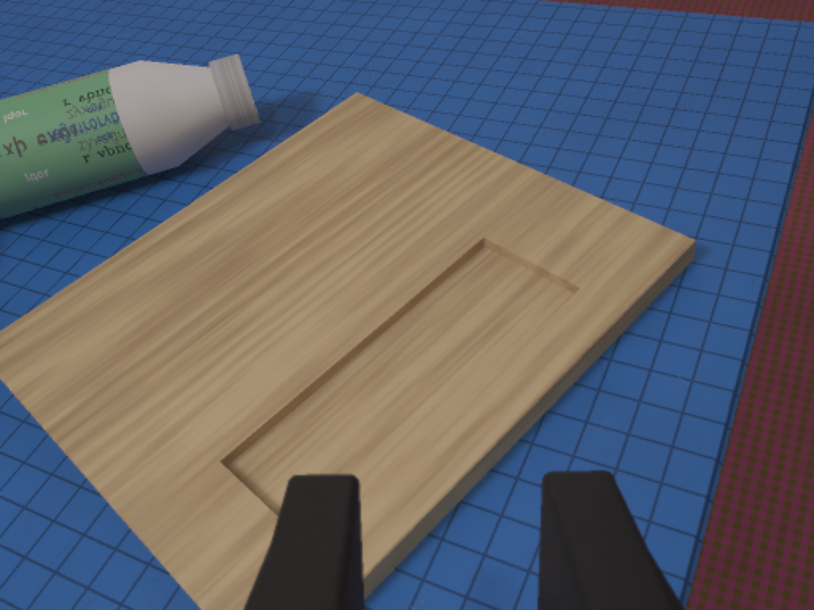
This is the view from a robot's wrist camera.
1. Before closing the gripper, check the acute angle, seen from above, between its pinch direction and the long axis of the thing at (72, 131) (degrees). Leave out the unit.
16
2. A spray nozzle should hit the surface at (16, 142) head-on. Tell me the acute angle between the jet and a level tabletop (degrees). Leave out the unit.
42
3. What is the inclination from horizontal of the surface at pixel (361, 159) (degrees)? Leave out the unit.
0
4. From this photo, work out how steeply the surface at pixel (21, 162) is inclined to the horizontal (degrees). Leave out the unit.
68
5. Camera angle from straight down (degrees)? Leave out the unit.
44
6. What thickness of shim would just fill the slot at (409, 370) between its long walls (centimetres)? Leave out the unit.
4
